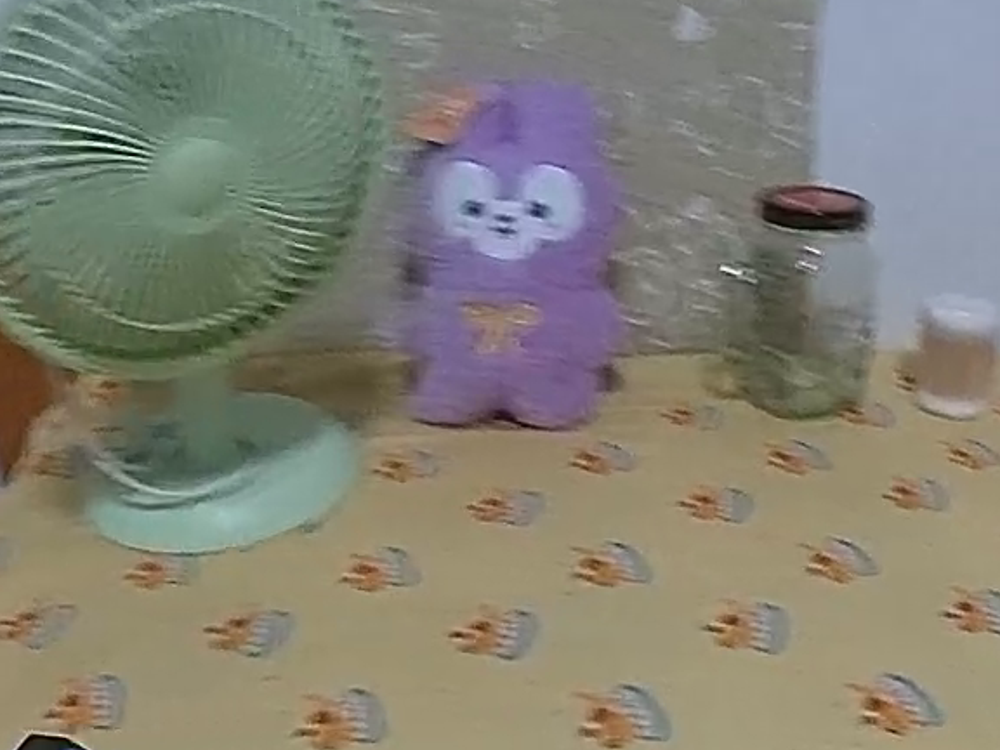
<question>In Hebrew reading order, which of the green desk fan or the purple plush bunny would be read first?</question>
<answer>The purple plush bunny.</answer>
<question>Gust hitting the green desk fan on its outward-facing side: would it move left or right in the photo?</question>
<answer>Right.</answer>
